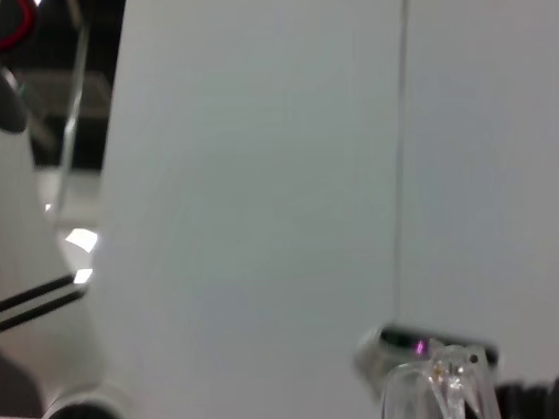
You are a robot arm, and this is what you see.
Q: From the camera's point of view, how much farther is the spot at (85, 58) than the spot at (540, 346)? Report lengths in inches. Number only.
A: 111.0
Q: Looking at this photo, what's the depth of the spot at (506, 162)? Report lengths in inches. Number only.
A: 32.2
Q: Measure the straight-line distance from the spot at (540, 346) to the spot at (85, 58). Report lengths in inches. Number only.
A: 128.2
